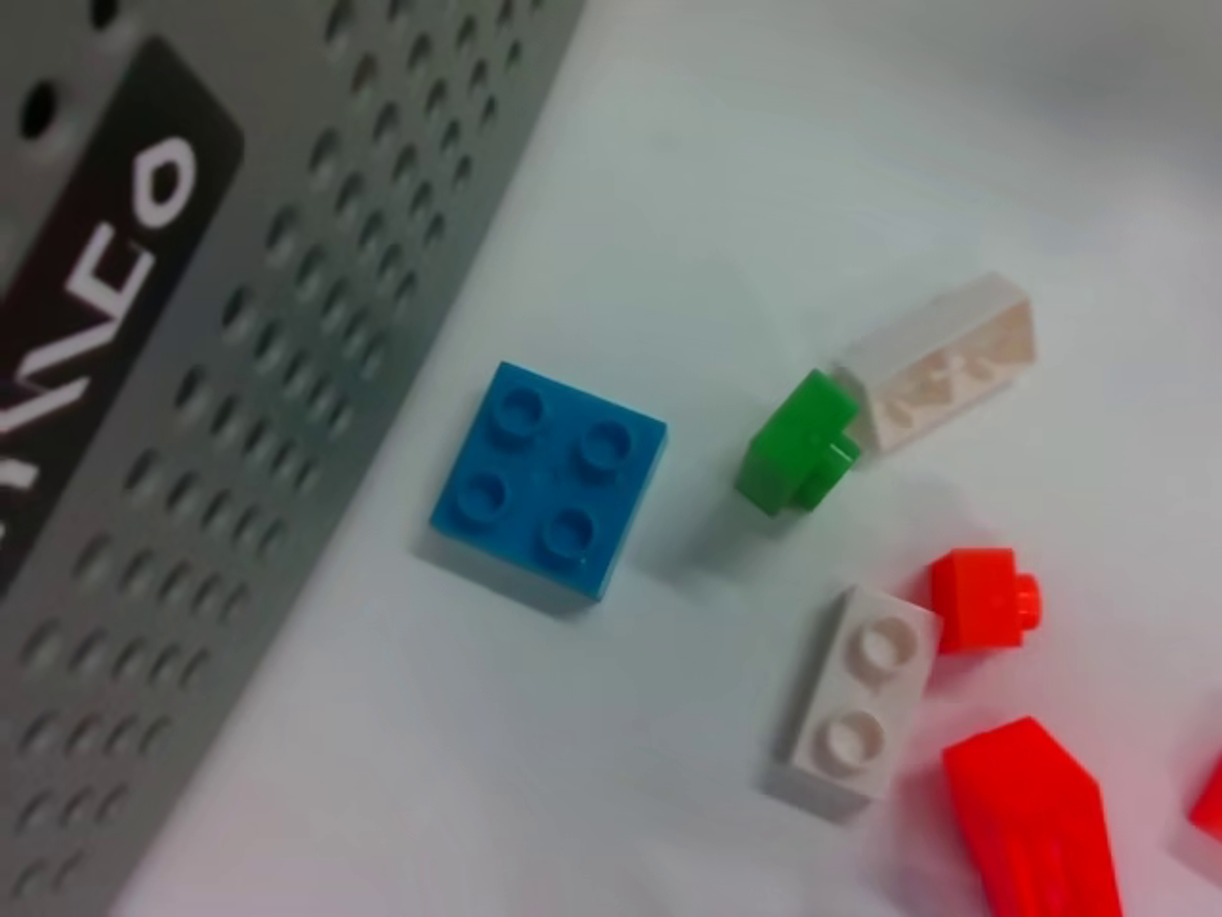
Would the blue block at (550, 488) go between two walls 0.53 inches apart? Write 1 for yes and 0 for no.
0

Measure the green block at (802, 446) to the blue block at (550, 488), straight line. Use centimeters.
4.4

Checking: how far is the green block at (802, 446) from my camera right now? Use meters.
0.172

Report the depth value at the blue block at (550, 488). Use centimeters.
19.4

